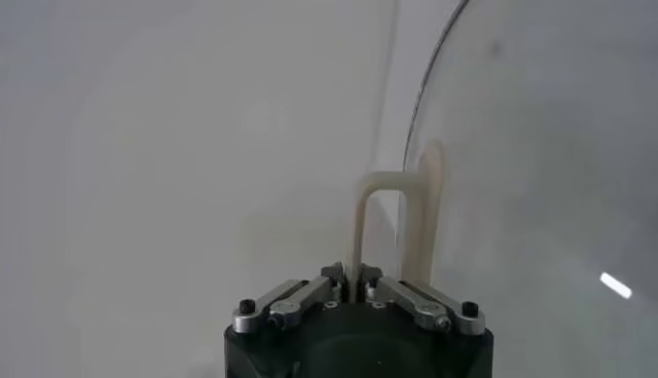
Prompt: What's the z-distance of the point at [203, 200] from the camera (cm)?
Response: 49.1 centimeters

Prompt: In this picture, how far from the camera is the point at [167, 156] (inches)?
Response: 18.6 inches

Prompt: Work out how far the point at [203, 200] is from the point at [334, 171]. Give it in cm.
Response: 19.6 centimeters

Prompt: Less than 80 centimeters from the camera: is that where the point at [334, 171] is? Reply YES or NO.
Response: YES

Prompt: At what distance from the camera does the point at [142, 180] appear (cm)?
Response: 47.7 centimeters

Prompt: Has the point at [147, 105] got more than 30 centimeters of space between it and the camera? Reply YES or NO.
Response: YES

